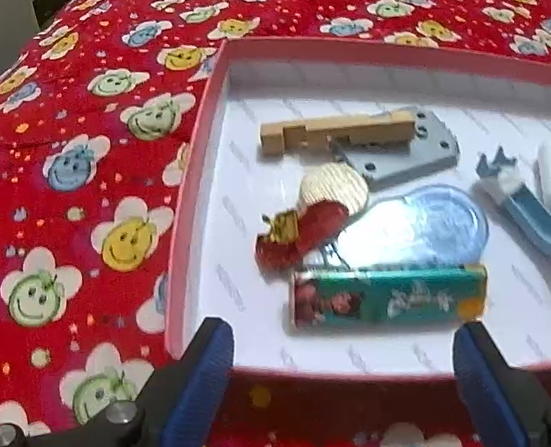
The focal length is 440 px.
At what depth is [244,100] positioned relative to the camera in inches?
9.40

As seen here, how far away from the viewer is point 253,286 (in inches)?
7.03

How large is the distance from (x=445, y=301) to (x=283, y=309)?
65mm

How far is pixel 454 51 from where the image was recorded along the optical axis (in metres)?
0.218

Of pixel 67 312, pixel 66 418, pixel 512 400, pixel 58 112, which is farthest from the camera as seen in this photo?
pixel 58 112

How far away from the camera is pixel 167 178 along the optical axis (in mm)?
212

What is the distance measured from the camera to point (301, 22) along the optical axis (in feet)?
0.975

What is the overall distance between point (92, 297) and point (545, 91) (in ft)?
0.924

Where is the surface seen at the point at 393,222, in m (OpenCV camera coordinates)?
(0.050, -0.001, 0.180)

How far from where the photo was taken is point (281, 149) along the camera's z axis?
0.694 feet

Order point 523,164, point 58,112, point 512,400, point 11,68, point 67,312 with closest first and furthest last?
point 512,400 → point 67,312 → point 523,164 → point 58,112 → point 11,68

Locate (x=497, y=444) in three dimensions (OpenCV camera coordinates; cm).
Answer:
(4.4, 4.6, 7.2)

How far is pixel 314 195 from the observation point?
18.8 cm

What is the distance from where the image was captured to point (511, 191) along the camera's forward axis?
0.606 feet

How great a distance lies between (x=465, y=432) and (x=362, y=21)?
0.947 feet

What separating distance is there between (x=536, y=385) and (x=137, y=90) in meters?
0.251

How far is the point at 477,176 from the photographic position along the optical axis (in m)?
0.207

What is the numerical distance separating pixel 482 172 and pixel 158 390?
17.5 cm

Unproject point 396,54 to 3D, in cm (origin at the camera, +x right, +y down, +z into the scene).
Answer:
(6.6, -9.6, 22.4)

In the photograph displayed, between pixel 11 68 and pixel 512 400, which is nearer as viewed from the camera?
pixel 512 400

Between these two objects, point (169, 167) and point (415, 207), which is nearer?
point (415, 207)

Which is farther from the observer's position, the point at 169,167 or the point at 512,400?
the point at 169,167

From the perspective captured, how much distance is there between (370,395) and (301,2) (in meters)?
0.291
